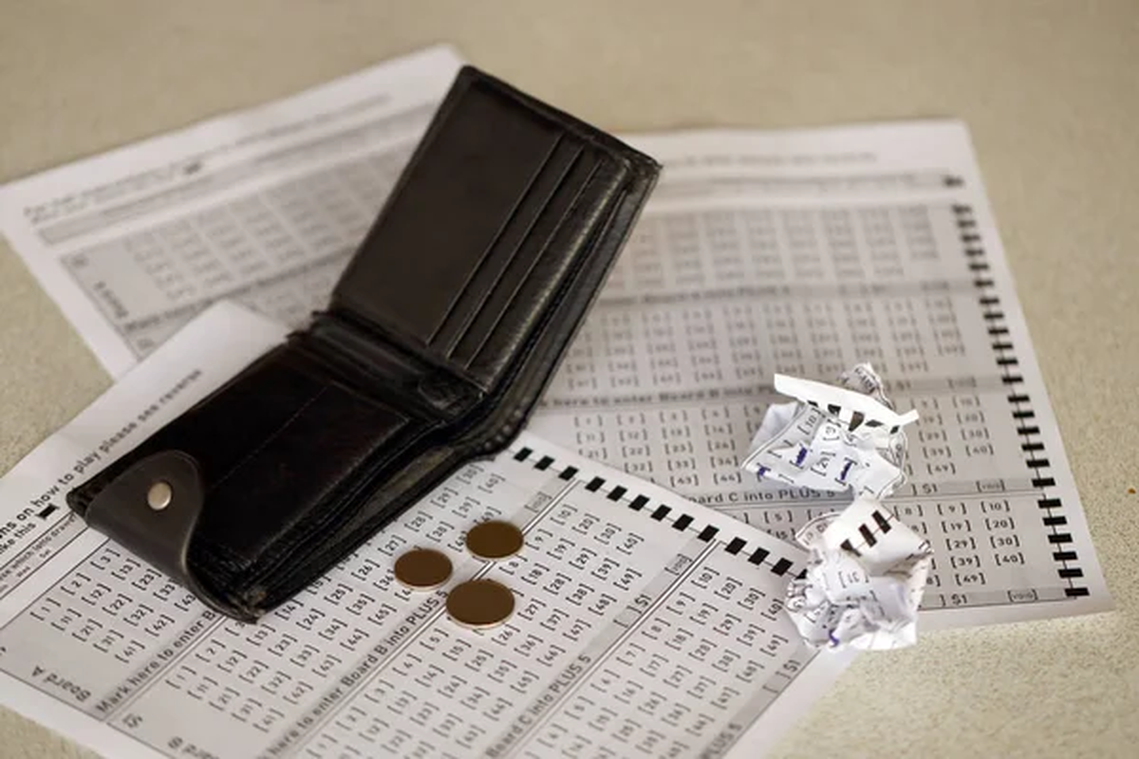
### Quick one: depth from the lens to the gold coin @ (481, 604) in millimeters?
652mm

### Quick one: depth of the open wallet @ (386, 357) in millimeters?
704mm

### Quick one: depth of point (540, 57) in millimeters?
859mm

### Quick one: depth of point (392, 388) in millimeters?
698mm

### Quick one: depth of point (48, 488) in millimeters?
685mm

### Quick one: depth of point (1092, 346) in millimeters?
744mm

